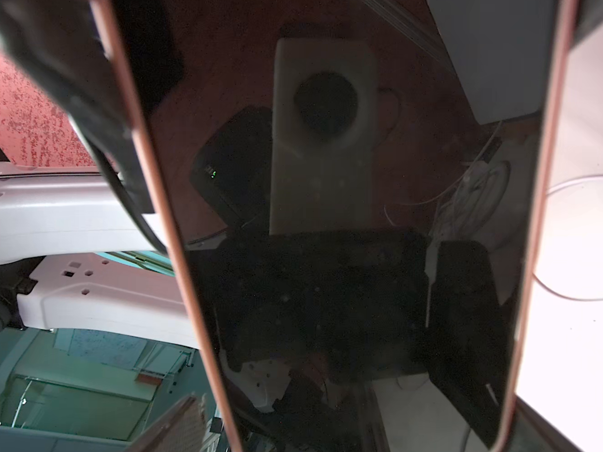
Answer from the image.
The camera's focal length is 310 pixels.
Question: Which is the more faraway one, the surface at 47,162 or the surface at 488,401?
Answer: the surface at 47,162

Question: Give me the depth of the surface at 46,287.
Answer: 0.282 meters

Question: camera-to-surface at 221,428 minus camera-to-surface at 20,78?
Answer: 0.161 meters

Question: The surface at 571,161 is how far from the camera?
Answer: 0.238 meters

Question: Less than 1 meter between the lens and the surface at 6,101? Reply YES or NO.
Answer: YES

Question: Next, the distance between the surface at 571,161 and the surface at 46,287.
Answer: 0.456 meters

